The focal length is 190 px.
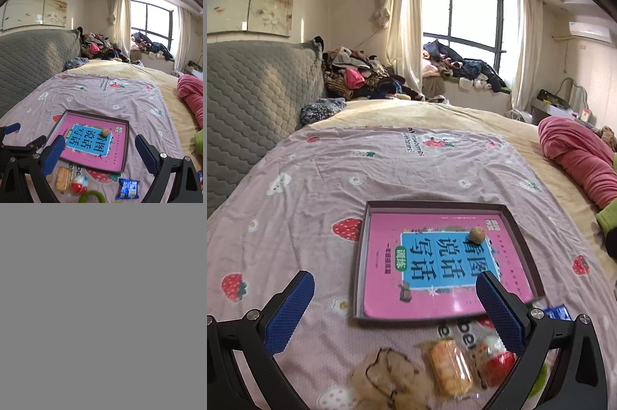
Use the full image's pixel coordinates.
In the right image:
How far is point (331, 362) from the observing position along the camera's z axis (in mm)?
171

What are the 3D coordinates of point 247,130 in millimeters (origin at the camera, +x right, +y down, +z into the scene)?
(-618, -304, 505)

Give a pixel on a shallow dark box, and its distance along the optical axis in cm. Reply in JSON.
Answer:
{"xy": [431, 204], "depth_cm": 39.7}

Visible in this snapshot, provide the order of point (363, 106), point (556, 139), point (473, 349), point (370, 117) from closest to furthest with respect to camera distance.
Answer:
point (473, 349), point (556, 139), point (370, 117), point (363, 106)

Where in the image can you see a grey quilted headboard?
(211, 126)

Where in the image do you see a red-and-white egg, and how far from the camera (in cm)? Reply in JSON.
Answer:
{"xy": [494, 356], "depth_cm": 16.4}

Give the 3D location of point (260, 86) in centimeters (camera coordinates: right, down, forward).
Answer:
(-64.1, -54.0, 53.7)

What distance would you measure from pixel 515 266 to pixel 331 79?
68.73 inches

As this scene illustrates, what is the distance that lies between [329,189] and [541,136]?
992 millimetres

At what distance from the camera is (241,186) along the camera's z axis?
1.309ft

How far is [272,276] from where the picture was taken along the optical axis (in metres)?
0.249

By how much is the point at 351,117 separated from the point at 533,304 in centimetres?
108.5

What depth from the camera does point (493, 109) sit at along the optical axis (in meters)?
2.496

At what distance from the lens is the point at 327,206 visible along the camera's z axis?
0.390 m

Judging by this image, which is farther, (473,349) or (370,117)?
(370,117)

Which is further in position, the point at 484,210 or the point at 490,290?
the point at 484,210

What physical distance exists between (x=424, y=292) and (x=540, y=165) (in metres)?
0.753

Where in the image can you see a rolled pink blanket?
(582,164)

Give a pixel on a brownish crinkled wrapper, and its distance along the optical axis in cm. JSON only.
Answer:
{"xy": [390, 379], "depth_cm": 14.7}

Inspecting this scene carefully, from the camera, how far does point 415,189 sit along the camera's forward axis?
1.449ft

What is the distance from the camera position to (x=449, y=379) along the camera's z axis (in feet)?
0.515

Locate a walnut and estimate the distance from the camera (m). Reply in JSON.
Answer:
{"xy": [477, 234], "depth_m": 0.342}

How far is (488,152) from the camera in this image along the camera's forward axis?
0.673m
